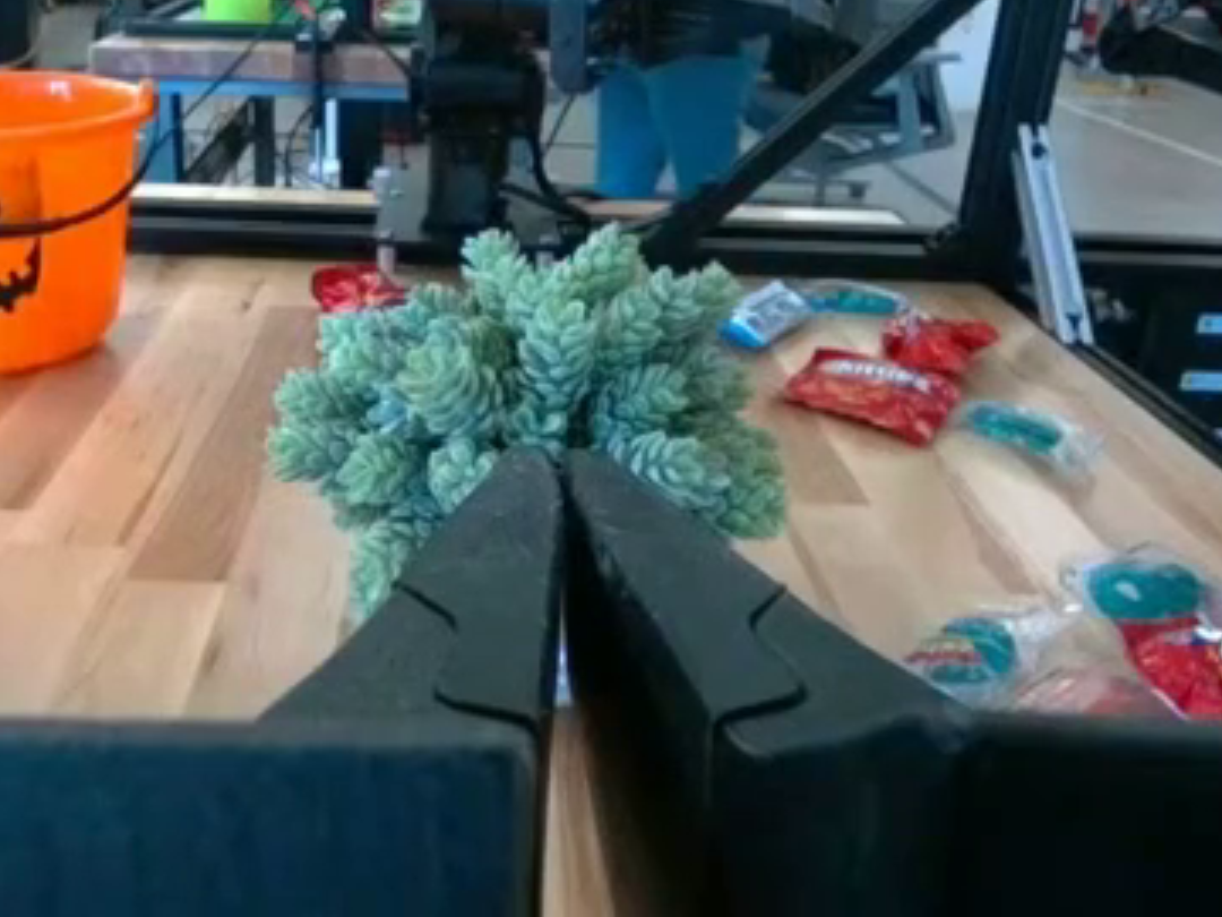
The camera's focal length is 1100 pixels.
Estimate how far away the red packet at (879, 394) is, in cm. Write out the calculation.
Physical size ≈ 7.4 cm
Opposite edges: (806, 370), (948, 417)
Size in the image = √((948 − 806)² + (417 − 370)²) = 150 px
Depth = focal length × physical size / size in the image = 1100 × 7.4 / 150 = 54.3 cm
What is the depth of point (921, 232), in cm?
80.8
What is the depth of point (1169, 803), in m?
0.035
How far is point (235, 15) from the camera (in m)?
2.004
